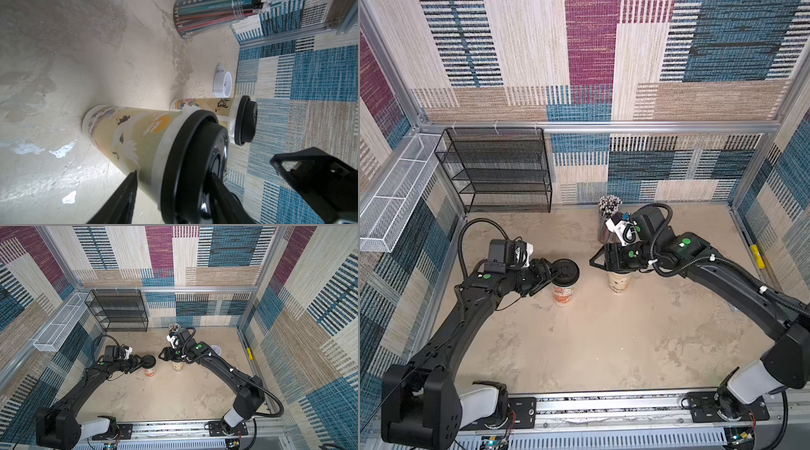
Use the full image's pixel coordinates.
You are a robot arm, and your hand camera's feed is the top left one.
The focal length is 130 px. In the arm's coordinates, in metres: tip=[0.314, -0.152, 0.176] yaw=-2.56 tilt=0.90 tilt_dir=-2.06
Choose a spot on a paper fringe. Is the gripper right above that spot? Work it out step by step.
Paper fringe: at (232, 125)
Spot straight below the gripper: (173, 179)
Error right in the image ≈ 0.159 m
Error up in the image ≈ 0.013 m
Image right, in the arm's axes = (cos(yaw), sin(yaw)) = (cos(-2.56), sin(-2.56)) = (-0.836, -0.549)
Image up, in the arm's axes = (-sin(yaw), cos(yaw)) = (0.549, -0.836)
Move = error right * image right + error up * image up = 0.159 * (-0.836, -0.549) + 0.013 * (0.549, -0.836) = (-0.126, -0.098) m
New position = tip + move = (0.314, -0.152) + (-0.126, -0.098) = (0.188, -0.250) m
Length of the move = sqrt((-0.126)^2 + (-0.098)^2) = 0.160 m
Lined up (within 0.02 m)? 0.160 >= 0.02, so no
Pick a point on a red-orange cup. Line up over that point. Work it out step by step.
Red-orange cup: at (135, 135)
Spot straight below the gripper: (173, 179)
Error right in the image ≈ -0.013 m
Error up in the image ≈ 0.030 m
Image right, in the arm's axes = (cos(yaw), sin(yaw)) = (cos(-2.56), sin(-2.56)) = (-0.836, -0.549)
Image up, in the arm's axes = (-sin(yaw), cos(yaw)) = (0.549, -0.836)
Move = error right * image right + error up * image up = -0.013 * (-0.836, -0.549) + 0.030 * (0.549, -0.836) = (0.027, -0.018) m
New position = tip + move = (0.314, -0.152) + (0.027, -0.018) = (0.341, -0.170) m
Length of the move = sqrt(0.027^2 + (-0.018)^2) = 0.032 m
Lined up before moving (within 0.02 m)? 0.032 >= 0.02, so no
